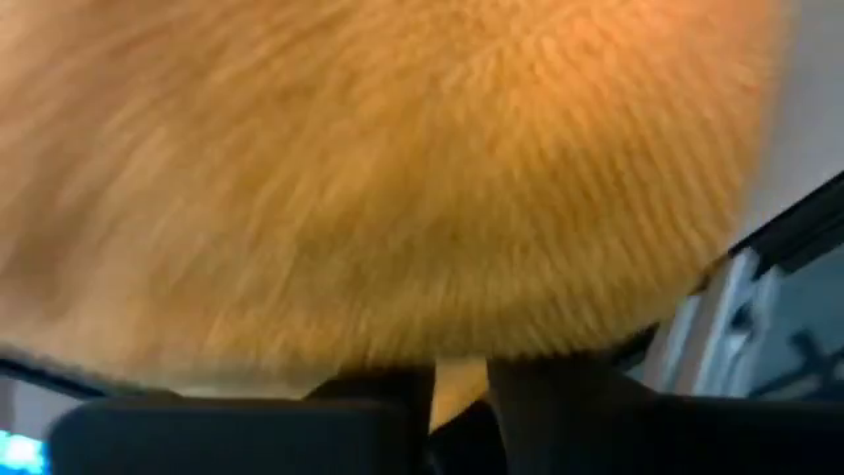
Tool tip up/down in camera frame to the orange towel @ (x=332, y=185)	up
sideways alignment to the orange towel @ (x=332, y=185)	left 2.5 cm
